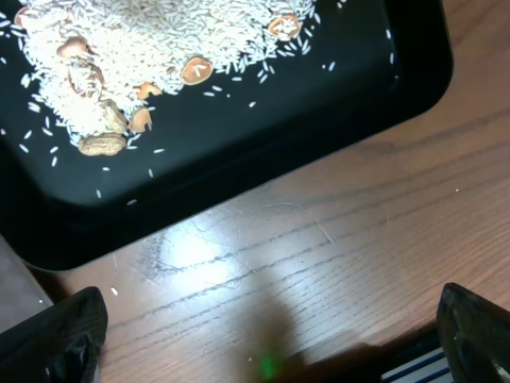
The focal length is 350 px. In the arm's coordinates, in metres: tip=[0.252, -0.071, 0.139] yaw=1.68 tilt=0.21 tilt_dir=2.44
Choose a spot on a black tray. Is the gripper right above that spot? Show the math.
Black tray: at (233, 144)
Spot straight below the gripper: (236, 193)
Error right in the image ≈ 0.001 m
Error up in the image ≈ 0.025 m
Image right, in the arm's axes = (cos(yaw), sin(yaw)) = (cos(1.68), sin(1.68)) = (-0.109, 0.994)
Image up, in the arm's axes = (-sin(yaw), cos(yaw)) = (-0.994, -0.109)
Move = error right * image right + error up * image up = 0.001 * (-0.109, 0.994) + 0.025 * (-0.994, -0.109) = (-0.025, -0.002) m
Goal = tip + move = (0.252, -0.071) + (-0.025, -0.002) = (0.227, -0.073) m
Length of the move = sqrt((-0.025)^2 + (-0.002)^2) = 0.025 m
Lined up (within 0.02 m)? 0.025 >= 0.02, so no
